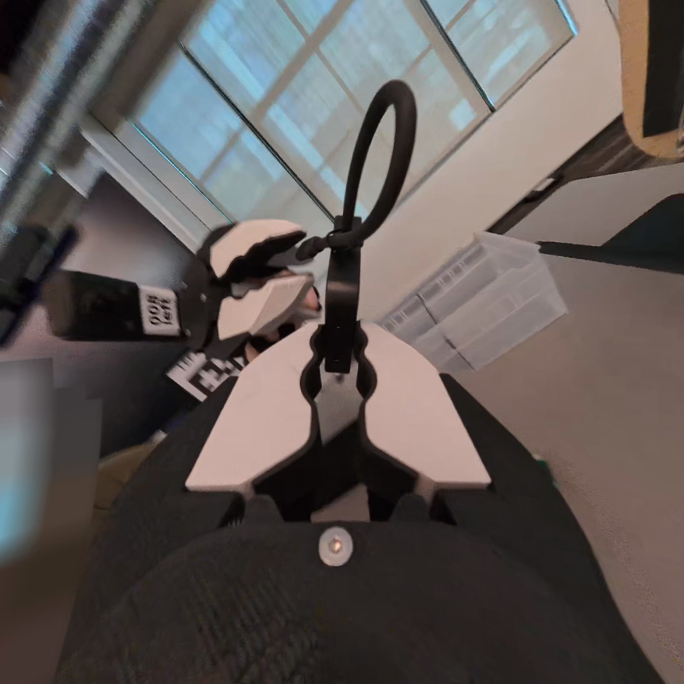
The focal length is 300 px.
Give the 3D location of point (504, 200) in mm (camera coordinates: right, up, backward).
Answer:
(1445, 1265, -2634)

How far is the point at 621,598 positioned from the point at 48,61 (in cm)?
298.7

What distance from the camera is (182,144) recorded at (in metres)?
2.541

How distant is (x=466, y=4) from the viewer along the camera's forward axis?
2.214 metres

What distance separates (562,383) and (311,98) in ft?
9.823

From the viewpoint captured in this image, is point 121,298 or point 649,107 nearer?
point 121,298

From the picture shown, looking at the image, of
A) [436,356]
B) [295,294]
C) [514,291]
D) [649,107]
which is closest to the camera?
[295,294]

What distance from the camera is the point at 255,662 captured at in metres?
0.039

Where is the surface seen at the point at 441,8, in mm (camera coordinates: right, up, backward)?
(754, 2524, -2223)

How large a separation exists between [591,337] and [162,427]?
1.984 m

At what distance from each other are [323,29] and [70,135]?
210.3cm

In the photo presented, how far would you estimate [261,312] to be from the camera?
0.175 metres

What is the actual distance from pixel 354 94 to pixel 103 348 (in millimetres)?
2620

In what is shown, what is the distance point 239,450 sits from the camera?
7.1cm

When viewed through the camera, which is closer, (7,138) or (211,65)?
(7,138)

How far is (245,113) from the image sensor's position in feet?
8.089

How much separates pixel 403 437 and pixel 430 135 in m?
3.122

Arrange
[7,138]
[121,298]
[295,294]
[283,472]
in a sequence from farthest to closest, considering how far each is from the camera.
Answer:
[7,138]
[121,298]
[295,294]
[283,472]

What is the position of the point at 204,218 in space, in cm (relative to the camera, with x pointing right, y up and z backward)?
(-128.0, 114.7, -272.8)

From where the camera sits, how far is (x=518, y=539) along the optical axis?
0.180 feet

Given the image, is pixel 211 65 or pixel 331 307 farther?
pixel 211 65

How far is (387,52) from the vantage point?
232.0cm

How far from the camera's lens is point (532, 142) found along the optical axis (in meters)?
2.473
